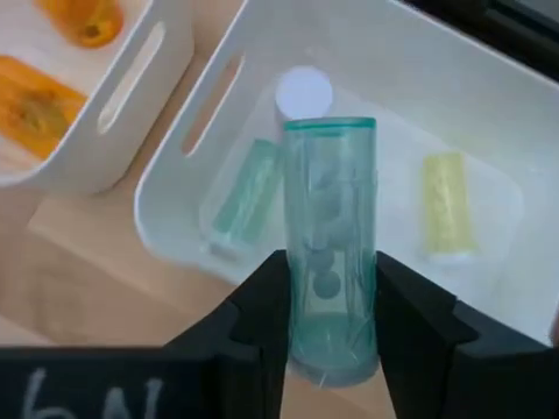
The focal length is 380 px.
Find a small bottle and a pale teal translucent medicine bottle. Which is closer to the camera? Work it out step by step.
Small bottle: pixel (27, 105), depth ≈ 18.0 cm
Pale teal translucent medicine bottle: pixel (327, 143), depth ≈ 9.3 cm
Comparison: 9.3 < 18.0
Answer: pale teal translucent medicine bottle
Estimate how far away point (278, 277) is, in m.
0.09
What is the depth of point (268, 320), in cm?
7.0
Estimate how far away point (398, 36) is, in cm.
17.5
